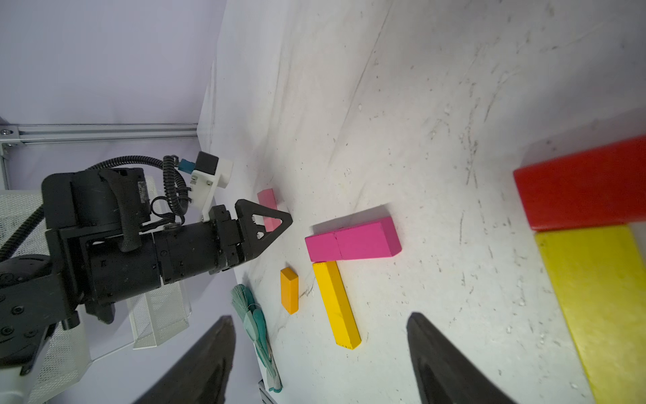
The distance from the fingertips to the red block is 12 centimeters.
